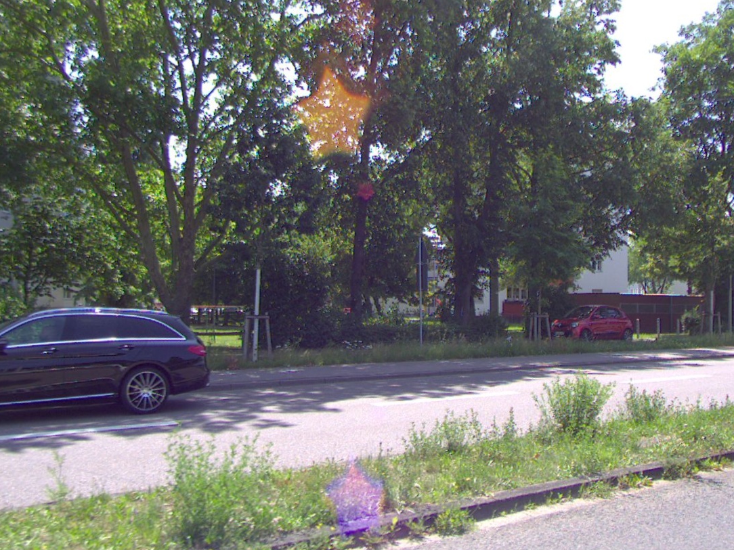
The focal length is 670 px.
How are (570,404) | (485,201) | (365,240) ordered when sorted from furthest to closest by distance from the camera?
(485,201), (365,240), (570,404)

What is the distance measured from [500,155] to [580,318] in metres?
6.91

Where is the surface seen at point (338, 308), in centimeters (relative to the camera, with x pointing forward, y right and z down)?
(2247, -98, 110)

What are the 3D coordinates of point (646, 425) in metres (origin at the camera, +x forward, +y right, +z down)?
(6.97, 2.94, 1.53)

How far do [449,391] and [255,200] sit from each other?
7825 millimetres

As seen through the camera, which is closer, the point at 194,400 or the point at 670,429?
the point at 670,429

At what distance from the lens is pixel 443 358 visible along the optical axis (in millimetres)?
16739

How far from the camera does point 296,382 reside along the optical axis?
12.5 m

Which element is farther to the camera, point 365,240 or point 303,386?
point 365,240

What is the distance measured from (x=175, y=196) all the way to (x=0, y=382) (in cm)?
1333

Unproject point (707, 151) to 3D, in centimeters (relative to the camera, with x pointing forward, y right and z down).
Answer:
(3419, 1740, -606)

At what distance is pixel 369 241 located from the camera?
22871 millimetres

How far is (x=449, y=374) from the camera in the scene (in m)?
14.0

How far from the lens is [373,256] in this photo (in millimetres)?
23594

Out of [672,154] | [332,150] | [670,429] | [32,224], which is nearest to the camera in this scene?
[670,429]

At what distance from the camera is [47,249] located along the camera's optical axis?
3193cm

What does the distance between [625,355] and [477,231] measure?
8.25m

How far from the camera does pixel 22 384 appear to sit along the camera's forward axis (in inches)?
339

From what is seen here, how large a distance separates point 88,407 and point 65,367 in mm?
1090

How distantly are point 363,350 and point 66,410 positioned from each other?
9212 millimetres

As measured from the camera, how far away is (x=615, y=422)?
22.2ft

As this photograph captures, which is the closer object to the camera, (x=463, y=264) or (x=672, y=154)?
(x=463, y=264)

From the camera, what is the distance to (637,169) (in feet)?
94.3
